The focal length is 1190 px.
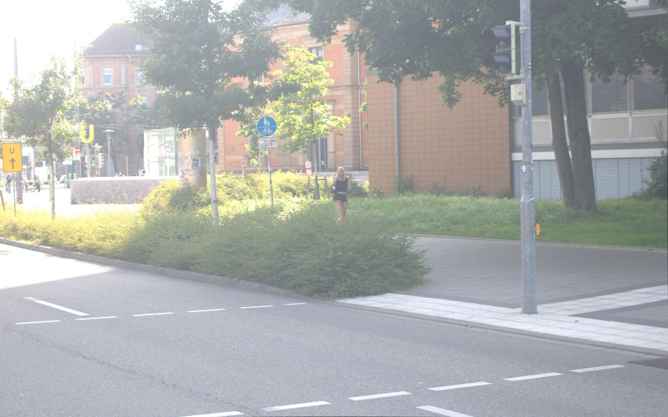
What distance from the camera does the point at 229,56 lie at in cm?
1996

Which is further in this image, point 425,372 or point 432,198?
point 432,198

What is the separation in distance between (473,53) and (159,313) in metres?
12.8

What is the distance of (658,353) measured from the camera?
34.9ft

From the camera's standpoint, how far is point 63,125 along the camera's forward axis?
31.6 m

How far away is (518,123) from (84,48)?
49.5 feet

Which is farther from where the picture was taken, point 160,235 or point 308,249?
point 160,235

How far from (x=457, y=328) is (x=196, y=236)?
9444 mm

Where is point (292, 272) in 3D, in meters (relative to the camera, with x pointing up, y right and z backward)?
(-0.92, -0.53, -16.27)

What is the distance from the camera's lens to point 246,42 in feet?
68.6

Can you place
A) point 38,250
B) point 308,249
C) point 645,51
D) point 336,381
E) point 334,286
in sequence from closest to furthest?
point 336,381, point 334,286, point 308,249, point 645,51, point 38,250

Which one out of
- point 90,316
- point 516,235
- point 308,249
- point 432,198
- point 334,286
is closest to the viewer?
point 90,316

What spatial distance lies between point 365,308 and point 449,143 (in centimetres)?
2735

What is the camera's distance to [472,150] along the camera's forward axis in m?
40.8

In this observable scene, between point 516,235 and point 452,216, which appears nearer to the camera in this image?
point 516,235

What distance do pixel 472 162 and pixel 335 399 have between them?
108 feet

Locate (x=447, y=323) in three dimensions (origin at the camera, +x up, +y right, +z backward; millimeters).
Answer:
(-1282, 1257, -12954)

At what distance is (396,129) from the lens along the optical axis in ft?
142

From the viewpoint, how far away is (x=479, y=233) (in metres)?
24.4

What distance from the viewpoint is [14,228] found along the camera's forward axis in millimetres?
34492

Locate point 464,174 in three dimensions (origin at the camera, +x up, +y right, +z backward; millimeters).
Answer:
(1030, 4597, -41120)

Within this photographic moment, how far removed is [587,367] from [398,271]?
20.5 feet

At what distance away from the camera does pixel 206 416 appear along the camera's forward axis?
799cm
